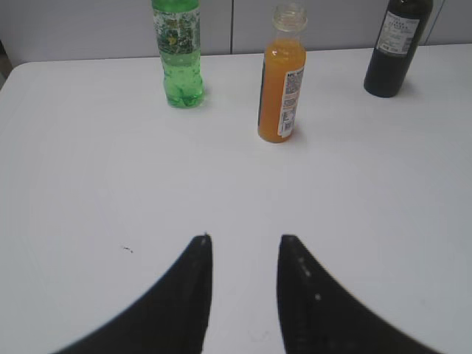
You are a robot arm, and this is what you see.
1. How far does the hand have to reach forward to get level with the bottle at <282, 93> (centimetres)?
35.9cm
2. Is the bottle at <282, 93> left or right of the robot hand?
Right
